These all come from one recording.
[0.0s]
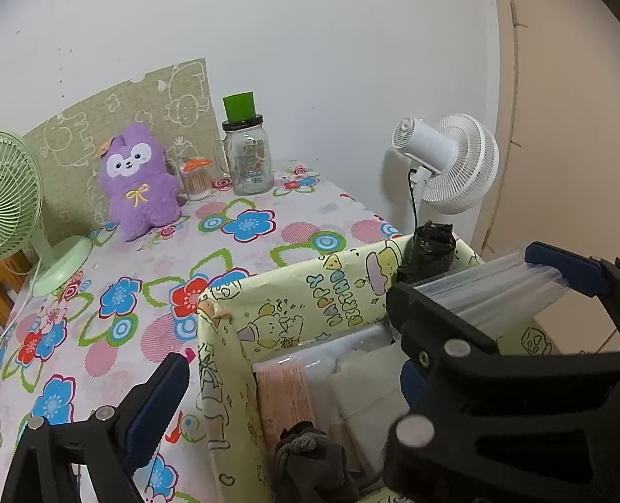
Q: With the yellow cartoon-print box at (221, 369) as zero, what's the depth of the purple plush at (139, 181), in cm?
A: That's about 26.4 cm.
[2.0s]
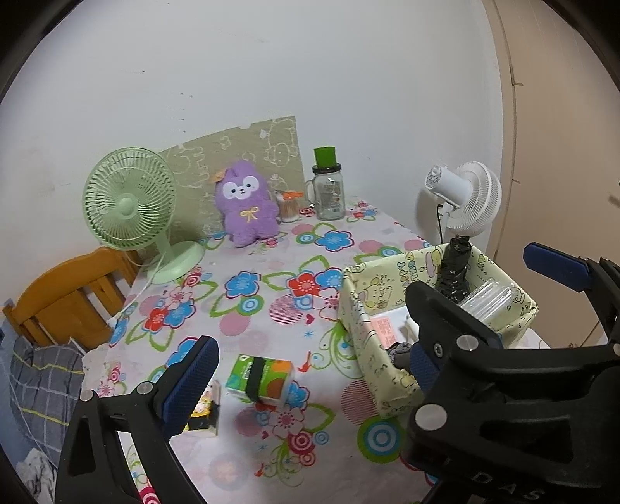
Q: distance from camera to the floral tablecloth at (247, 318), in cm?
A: It's roughly 36.7 cm from the lens.
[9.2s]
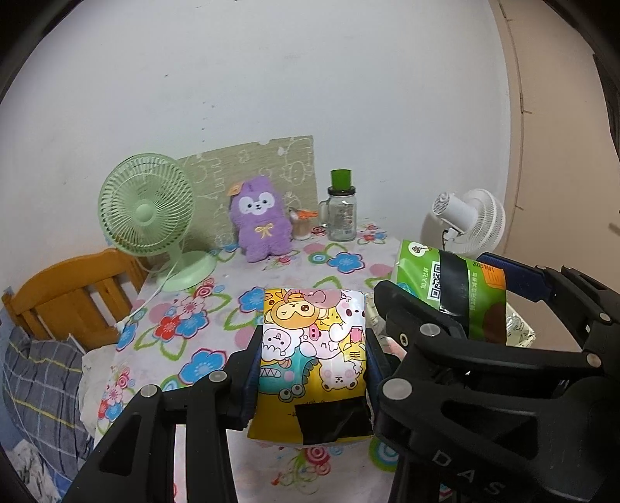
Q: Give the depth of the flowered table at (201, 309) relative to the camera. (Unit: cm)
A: Close to 43.9 cm.
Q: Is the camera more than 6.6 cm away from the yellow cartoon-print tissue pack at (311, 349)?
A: yes
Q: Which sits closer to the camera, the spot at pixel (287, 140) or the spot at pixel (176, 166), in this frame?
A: The spot at pixel (176, 166) is closer.
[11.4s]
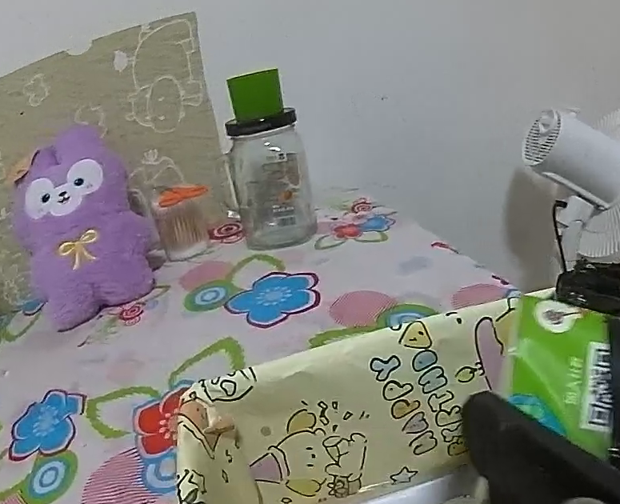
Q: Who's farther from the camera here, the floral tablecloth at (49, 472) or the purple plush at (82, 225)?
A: the purple plush
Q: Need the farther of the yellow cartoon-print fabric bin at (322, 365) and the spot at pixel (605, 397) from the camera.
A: The yellow cartoon-print fabric bin at (322, 365) is the more distant one.
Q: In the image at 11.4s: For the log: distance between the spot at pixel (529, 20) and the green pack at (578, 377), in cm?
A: ~76.9 cm
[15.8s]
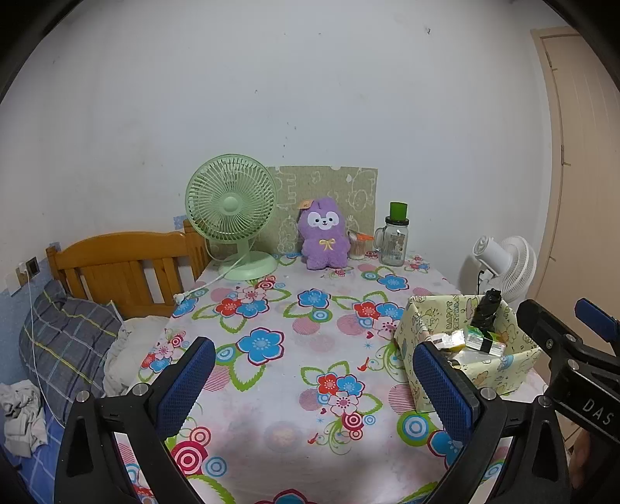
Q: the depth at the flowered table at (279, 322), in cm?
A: 45.6 cm.
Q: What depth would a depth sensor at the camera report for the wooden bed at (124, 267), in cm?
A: It's roughly 70.1 cm from the lens.
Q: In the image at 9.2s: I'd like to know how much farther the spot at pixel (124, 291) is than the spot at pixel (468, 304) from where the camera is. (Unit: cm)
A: The spot at pixel (124, 291) is 51.2 cm farther back.
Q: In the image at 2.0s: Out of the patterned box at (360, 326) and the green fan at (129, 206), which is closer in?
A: The patterned box is nearer the lens.
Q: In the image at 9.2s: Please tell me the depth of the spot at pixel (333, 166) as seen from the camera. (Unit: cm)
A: It's roughly 66.5 cm from the lens.
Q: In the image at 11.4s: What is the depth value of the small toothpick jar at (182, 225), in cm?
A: Approximately 54.1 cm.
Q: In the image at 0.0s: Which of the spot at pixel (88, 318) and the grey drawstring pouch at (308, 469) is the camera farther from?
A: That's the spot at pixel (88, 318).
